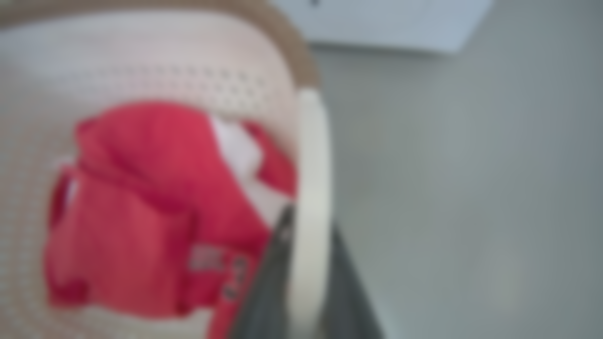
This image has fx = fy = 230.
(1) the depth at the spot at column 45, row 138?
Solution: around 7.6 inches
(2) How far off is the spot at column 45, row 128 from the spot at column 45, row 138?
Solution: around 0.4 inches
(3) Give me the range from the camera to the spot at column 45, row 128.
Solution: around 7.6 inches
